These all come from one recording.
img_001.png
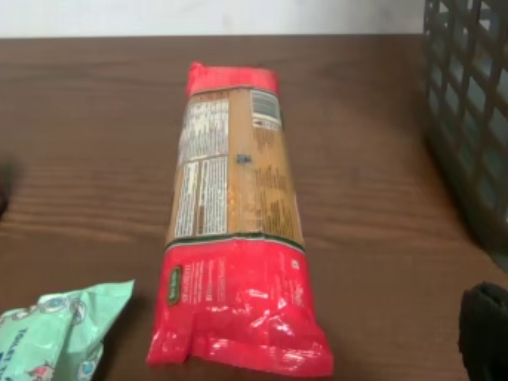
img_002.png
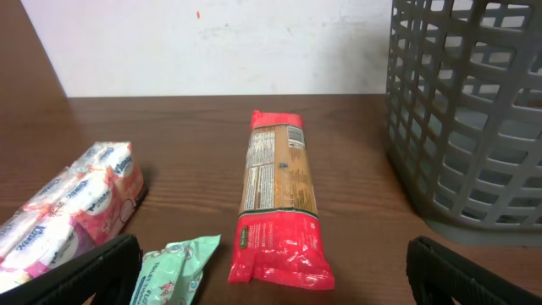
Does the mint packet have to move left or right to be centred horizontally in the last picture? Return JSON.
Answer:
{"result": "right"}
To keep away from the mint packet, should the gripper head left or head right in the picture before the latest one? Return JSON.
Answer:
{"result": "right"}
